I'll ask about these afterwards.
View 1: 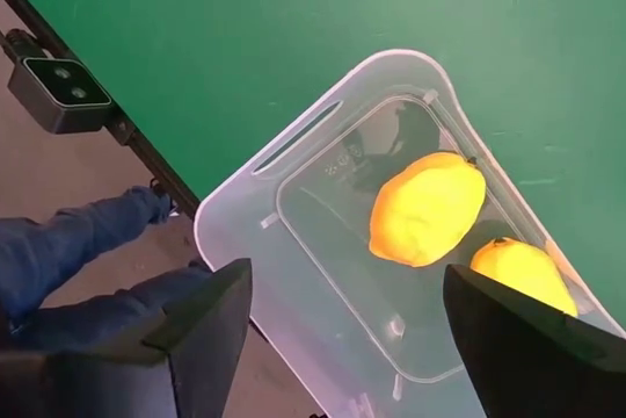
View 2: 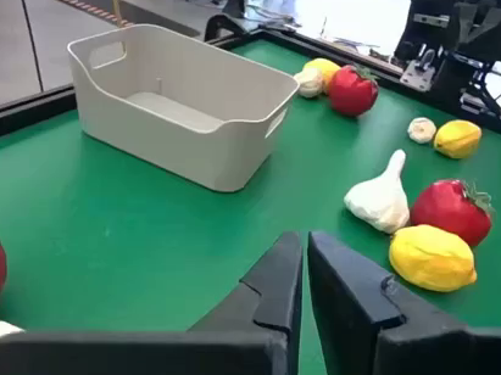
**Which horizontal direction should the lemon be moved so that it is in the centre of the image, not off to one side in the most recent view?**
left

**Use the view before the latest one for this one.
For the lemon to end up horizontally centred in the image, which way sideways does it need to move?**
left

